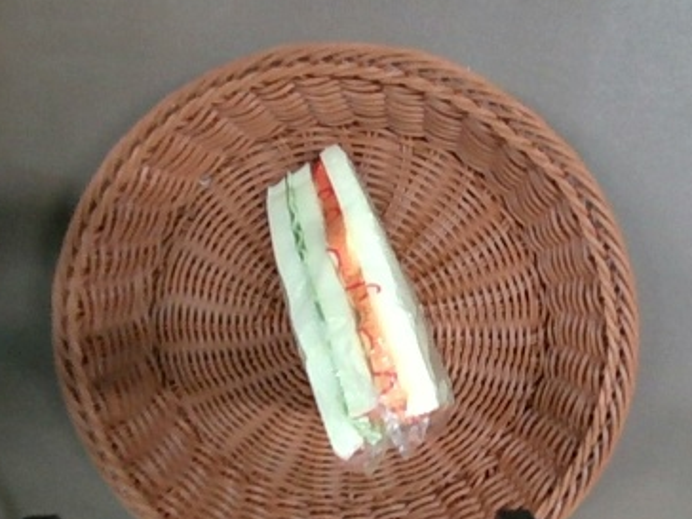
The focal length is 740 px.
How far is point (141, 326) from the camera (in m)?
0.413
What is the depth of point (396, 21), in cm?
38.8
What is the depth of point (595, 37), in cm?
38.3
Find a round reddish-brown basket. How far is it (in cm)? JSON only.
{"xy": [183, 379], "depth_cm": 42.3}
